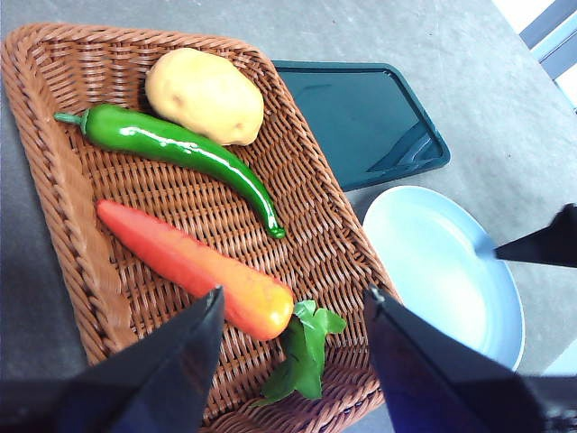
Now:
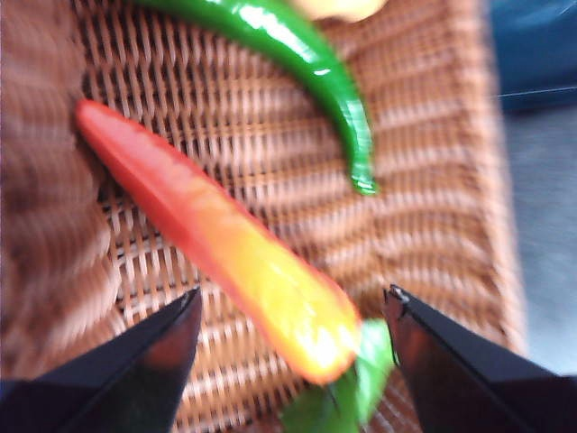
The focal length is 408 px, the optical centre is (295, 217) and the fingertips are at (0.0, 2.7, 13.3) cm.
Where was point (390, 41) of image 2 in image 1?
[270, 151]
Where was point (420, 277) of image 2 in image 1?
[332, 279]
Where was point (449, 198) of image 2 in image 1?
[330, 222]
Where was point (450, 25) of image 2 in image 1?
[298, 134]
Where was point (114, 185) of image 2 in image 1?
[122, 251]
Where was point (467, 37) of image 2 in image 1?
[308, 137]
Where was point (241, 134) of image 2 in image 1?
[193, 215]
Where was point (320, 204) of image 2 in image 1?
[254, 250]
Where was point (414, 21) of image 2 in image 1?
[279, 137]
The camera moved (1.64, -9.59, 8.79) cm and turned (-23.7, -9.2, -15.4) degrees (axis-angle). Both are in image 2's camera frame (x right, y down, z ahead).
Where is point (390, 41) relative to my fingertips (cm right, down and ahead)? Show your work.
Match in image 1: (270, 151)
Lens distortion: small
Without the rotation = (270, 151) rotated by (23.7, 9.2, 15.4) degrees = (385, -42)
Disparity in y = -42 - 41 = -83 px
Pixels from centre = -42 - 217 = -259 px
Depth = (focal length * move down - pixels from centre * move ahead) / disparity = (408 * (-9.59) - (-259) * 8.79) / (-83) = (-3912.72 - (-2276.61)) / (-83) = -1636.11 / (-83) = 19.7 cm
Right of the camera ~ 4.6 cm
Down from the camera ~ -8.3 cm
Offset = (right, down, depth) - fingertips = (4.6, -8.3, 19.7) - (0.0, 2.7, 13.3) = (4.6, -11.0, 6.4) cm
Between the fingers? no
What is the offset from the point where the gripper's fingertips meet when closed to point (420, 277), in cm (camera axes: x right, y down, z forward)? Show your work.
Match in image 1: (332, 279)
Lens distortion: small
Without the rotation = (332, 279) rotated by (23.7, 9.2, 15.4) degrees = (406, 126)
Disparity in y = 126 - 277 = -151 px
Pixels from centre = 126 - 217 = -91 px
Depth = (focal length * move down - pixels from centre * move ahead) / disparity = (408 * (-9.59) - (-91) * 8.79) / (-151) = (-3912.72 - (-799.89)) / (-151) = -3112.83 / (-151) = 20.6 cm
Right of the camera = (x - centre x) * depth / focal length = (420 - 295) * 20.6 / 408 = 6.3 cm
Down from the camera = (y - centre y) * depth / focal length = (277 - 217) * 20.6 / 408 = 3.0 cm
Offset = (right, down, depth) - fingertips = (6.3, 3.0, 20.6) - (0.0, 2.7, 13.3) = (6.3, 0.3, 7.3) cm
Between the fingers? no
